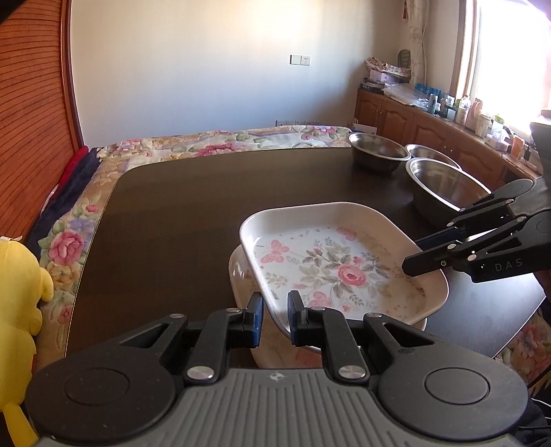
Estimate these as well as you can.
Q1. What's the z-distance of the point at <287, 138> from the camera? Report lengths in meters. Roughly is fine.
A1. 1.25 m

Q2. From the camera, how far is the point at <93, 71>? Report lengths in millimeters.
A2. 1222 mm

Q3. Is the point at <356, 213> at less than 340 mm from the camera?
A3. Yes

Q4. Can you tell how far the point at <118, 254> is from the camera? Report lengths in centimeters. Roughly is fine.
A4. 24 cm

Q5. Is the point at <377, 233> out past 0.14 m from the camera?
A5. Yes

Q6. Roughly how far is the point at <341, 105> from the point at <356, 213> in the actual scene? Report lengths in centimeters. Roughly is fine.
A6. 216 cm

